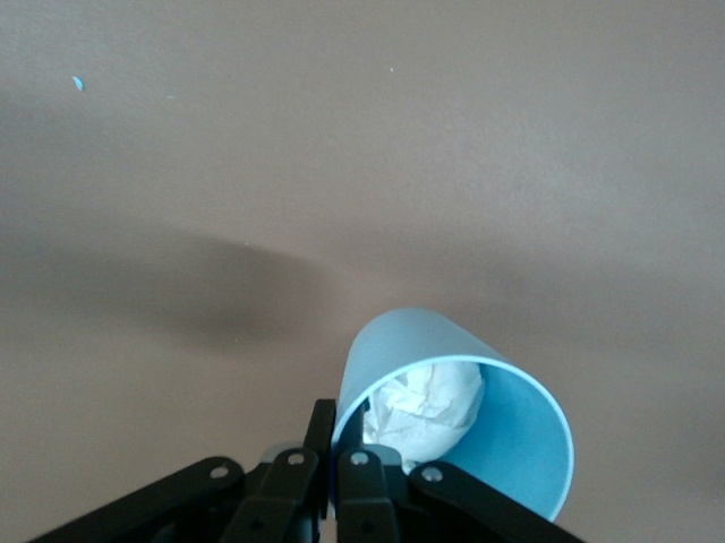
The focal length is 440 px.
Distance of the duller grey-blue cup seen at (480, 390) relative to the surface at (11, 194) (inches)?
11.3 inches
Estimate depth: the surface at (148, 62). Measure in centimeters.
25.1 centimeters
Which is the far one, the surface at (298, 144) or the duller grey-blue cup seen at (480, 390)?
The surface at (298, 144)
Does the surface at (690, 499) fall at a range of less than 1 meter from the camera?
Yes
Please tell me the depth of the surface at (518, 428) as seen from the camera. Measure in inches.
6.7 inches
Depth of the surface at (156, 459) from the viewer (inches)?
12.5 inches
